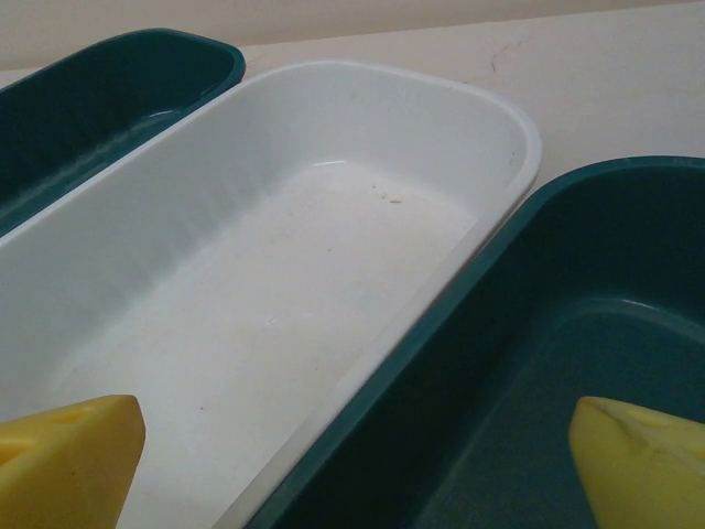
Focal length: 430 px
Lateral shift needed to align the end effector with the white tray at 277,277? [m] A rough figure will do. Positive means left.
0.04
